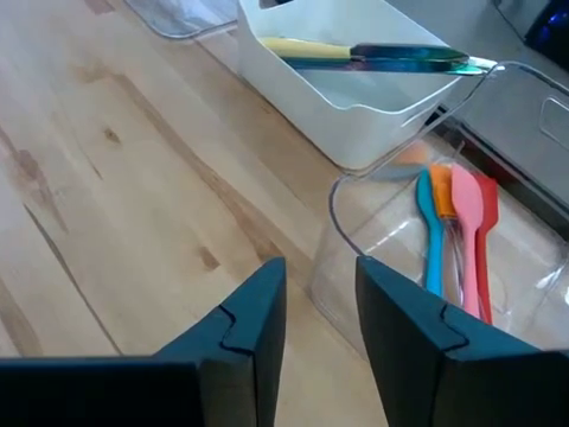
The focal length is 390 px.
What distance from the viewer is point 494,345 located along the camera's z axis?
0.061 m

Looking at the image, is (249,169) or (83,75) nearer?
(249,169)

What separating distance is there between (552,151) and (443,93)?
0.129 m

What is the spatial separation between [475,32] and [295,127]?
2.490 metres

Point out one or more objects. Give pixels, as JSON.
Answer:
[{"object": "clear tub", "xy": [531, 225]}]

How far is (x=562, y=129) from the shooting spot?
332mm

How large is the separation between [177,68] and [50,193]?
181mm

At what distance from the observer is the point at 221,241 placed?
0.298 metres

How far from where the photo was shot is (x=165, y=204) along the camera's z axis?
0.308m

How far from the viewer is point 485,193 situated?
35.9cm

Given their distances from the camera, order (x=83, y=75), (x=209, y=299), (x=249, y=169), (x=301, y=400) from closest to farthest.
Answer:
(x=301, y=400) → (x=209, y=299) → (x=249, y=169) → (x=83, y=75)

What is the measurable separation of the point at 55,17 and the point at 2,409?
485 millimetres

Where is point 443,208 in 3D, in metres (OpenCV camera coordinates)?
(0.138, -0.005, 0.332)

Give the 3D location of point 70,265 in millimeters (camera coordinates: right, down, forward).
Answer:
(-148, 36, 269)

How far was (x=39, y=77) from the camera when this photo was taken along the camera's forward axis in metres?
0.358

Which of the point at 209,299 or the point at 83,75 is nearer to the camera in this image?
the point at 209,299

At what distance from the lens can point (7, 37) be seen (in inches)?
14.90

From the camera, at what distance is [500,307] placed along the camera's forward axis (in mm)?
307
